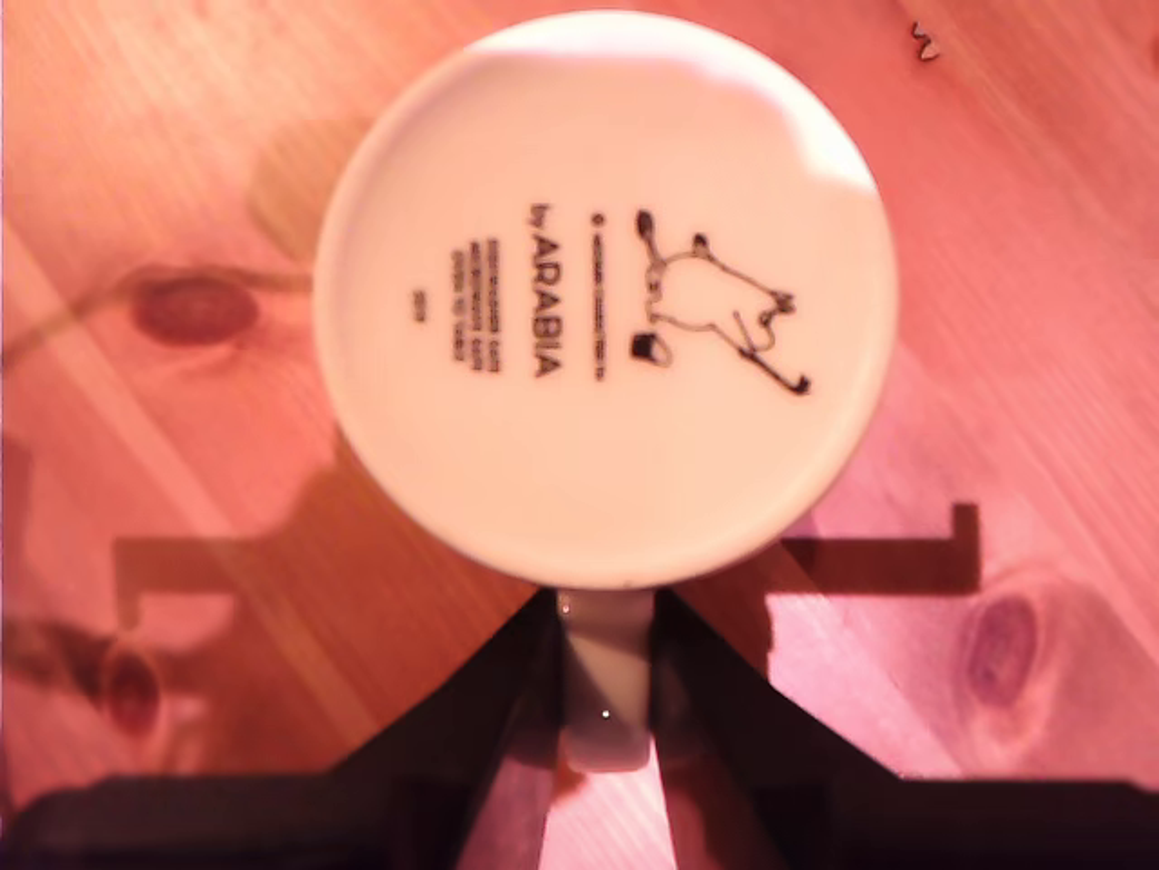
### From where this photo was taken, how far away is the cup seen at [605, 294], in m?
Around 0.097 meters

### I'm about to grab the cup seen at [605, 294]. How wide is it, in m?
Around 0.066 meters

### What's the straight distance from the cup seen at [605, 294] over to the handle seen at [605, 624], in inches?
Around 1.8 inches

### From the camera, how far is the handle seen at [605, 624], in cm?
Around 11.2 centimeters

